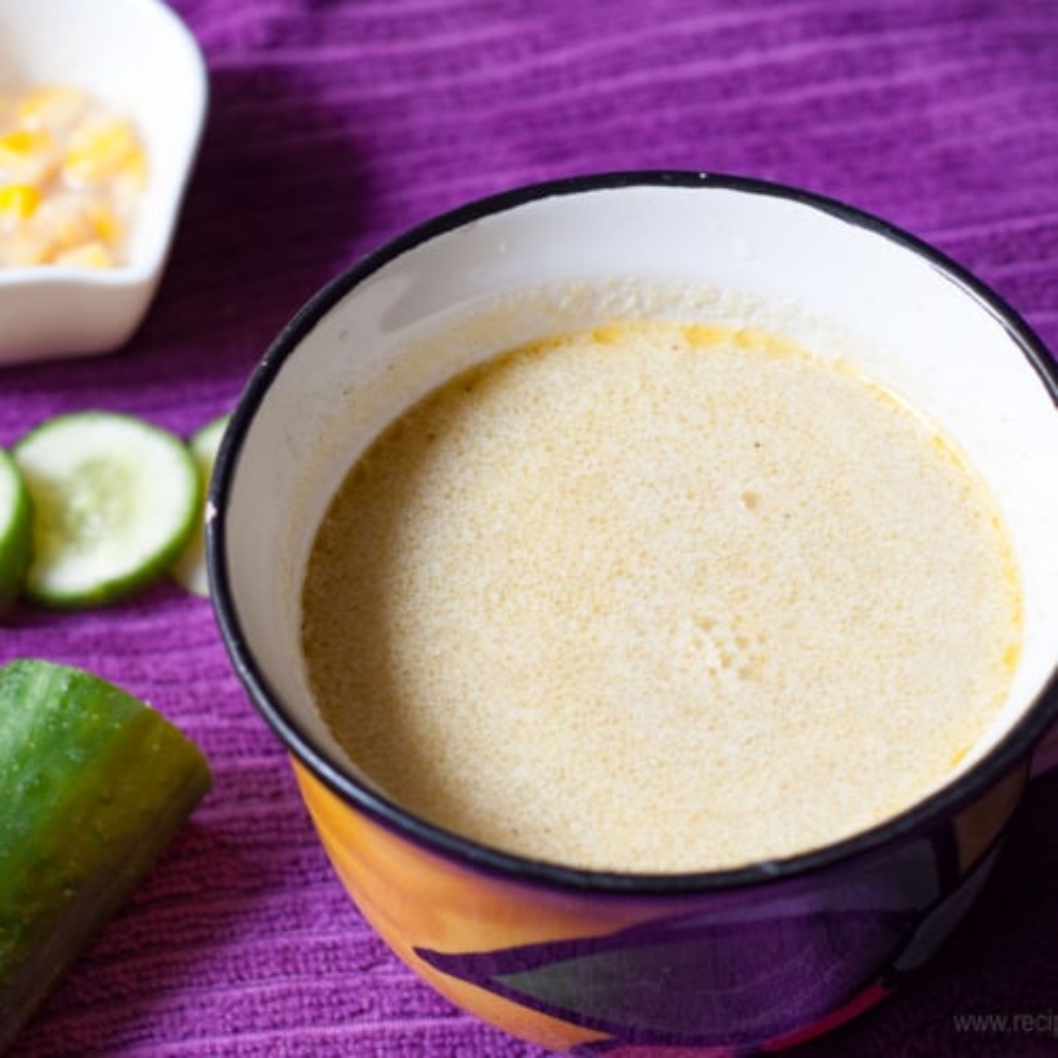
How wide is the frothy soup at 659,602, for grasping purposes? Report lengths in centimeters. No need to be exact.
11 centimeters
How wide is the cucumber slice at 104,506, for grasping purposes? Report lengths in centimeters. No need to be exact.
4 centimeters
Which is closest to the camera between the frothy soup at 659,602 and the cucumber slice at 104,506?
the frothy soup
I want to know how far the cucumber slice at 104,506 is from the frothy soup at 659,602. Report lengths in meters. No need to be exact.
0.13 meters
